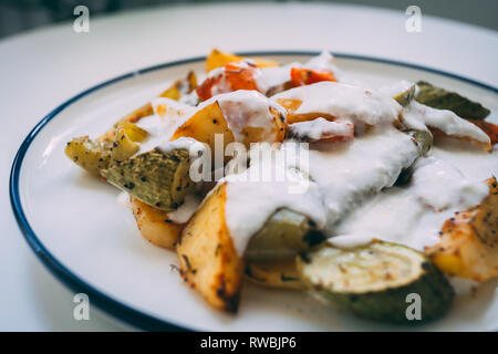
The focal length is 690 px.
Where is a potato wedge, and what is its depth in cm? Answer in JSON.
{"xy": [211, 254], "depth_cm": 23.6}
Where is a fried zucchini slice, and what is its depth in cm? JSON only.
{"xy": [377, 280], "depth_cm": 22.5}
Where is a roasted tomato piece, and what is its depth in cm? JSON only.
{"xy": [229, 80], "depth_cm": 31.2}
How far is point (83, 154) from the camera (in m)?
0.295
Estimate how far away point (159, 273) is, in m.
0.246
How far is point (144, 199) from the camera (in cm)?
25.8
